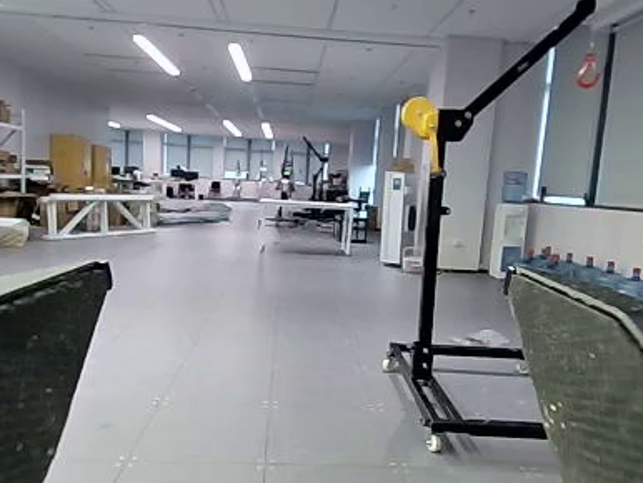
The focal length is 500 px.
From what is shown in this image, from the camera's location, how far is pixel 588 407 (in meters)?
0.073

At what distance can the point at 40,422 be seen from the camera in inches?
2.96

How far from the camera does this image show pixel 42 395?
76 mm

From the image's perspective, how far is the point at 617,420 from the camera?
6.6cm

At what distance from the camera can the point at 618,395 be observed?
0.066 metres

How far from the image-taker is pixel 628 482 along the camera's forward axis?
6.4cm

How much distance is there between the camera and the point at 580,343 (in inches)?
2.93

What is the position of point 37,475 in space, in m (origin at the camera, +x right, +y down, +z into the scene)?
(-0.042, 0.034, 0.075)

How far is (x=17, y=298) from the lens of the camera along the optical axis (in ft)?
0.230

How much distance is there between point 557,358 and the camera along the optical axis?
0.267ft
